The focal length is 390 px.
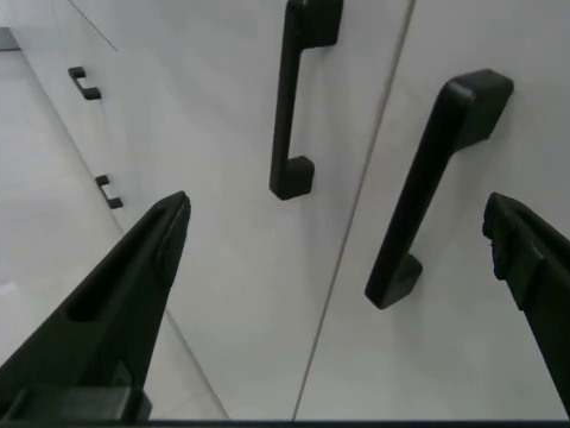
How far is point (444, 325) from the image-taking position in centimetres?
16.9

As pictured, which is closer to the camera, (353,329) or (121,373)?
(121,373)

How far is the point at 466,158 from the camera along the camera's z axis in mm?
136

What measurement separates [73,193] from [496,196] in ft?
3.709

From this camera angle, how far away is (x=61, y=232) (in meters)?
0.957

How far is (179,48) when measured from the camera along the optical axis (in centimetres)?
29.2

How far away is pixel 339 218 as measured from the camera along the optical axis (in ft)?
0.676

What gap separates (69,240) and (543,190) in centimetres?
101.4

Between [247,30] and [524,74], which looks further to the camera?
[247,30]

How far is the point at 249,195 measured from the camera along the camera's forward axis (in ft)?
0.909

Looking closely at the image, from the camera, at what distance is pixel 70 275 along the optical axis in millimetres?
872

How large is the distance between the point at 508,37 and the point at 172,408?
2.400 ft

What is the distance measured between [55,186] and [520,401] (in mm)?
1174

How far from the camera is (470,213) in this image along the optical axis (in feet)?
0.464

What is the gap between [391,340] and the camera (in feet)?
0.668

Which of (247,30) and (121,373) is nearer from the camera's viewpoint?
(121,373)

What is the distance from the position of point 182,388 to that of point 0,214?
671 mm

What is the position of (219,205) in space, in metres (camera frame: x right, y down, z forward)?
(-0.056, -0.007, 0.331)

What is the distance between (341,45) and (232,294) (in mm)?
268

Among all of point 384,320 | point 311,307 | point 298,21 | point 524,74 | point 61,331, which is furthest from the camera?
point 311,307

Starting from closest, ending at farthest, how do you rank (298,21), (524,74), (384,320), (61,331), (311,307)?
(61,331)
(524,74)
(298,21)
(384,320)
(311,307)

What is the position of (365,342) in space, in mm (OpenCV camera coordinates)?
(47, 76, 225)

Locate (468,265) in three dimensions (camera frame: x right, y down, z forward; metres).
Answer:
(0.073, 0.021, 0.149)
